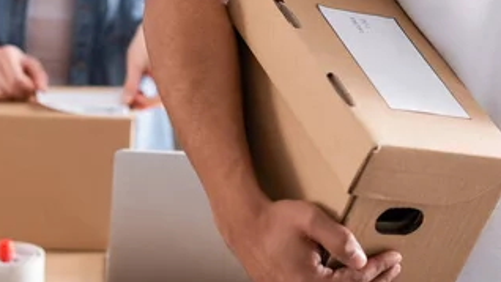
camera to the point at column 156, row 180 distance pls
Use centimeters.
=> It's about 238.0 centimeters away.
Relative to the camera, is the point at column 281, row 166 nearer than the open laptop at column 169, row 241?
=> yes
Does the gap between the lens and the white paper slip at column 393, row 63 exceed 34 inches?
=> yes
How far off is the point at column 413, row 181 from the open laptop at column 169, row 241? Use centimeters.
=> Looks like 76.2 centimeters.
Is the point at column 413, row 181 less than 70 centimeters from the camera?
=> no
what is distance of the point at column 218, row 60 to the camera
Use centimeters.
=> Estimated at 183.7 centimeters.
